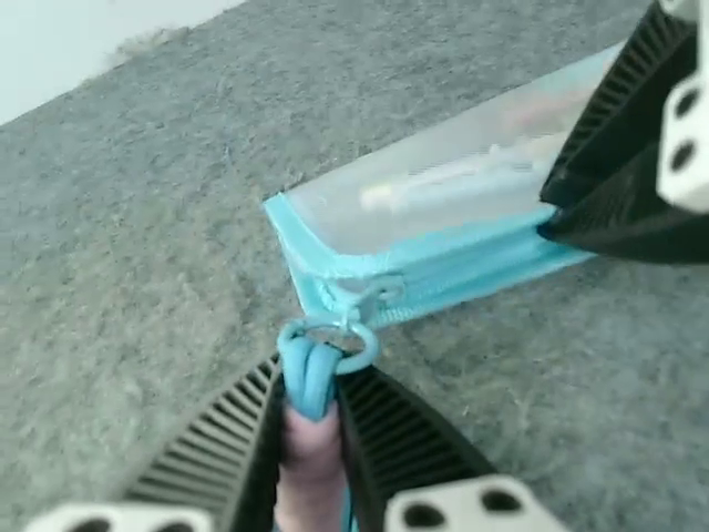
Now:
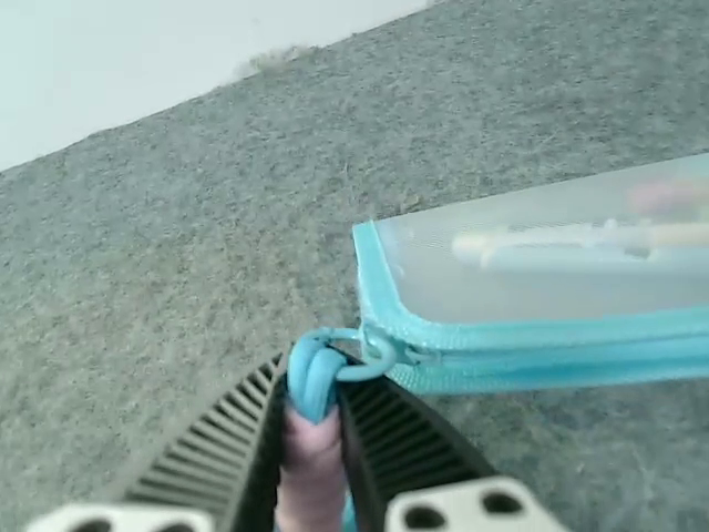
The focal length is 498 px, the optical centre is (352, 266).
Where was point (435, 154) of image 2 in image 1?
[315, 128]
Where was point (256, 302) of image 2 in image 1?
[148, 302]
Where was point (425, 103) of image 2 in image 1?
[302, 77]
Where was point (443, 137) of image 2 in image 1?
[321, 110]
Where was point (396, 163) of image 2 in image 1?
[277, 141]
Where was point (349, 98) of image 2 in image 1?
[225, 78]
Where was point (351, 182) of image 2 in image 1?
[235, 166]
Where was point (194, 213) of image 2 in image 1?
[74, 218]
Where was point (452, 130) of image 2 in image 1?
[329, 101]
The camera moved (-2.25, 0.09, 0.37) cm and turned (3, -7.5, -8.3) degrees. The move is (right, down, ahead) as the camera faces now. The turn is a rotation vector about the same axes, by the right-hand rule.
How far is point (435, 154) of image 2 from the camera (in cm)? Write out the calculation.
Match in image 1: (315, 128)
Lens distortion: small
Without the rotation = (315, 128) rotated by (-3, 7.5, 8.3) degrees = (398, 156)
Disparity in x = 398 - 435 = -37 px
Pixels from centre = 398 - 352 = 46 px
Depth = (focal length · move right - pixels from centre · move ahead) / disparity = (498 · (-2.25) - 46 · 0.37) / (-37) = (-1120.5 - 17.02) / (-37) = -1137.52 / (-37) = 30.7 cm
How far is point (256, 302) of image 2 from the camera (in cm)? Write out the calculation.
Match in image 1: (148, 302)
Lens distortion: small
Without the rotation = (148, 302) rotated by (-3, 7.5, 8.3) degrees = (215, 302)
Disparity in x = 215 - 256 = -41 px
Pixels from centre = 215 - 352 = -137 px
Depth = (focal length · move right - pixels from centre · move ahead) / disparity = (498 · (-2.25) - (-137) · 0.37) / (-41) = (-1120.5 - (-50.69)) / (-41) = -1069.81 / (-41) = 26.1 cm
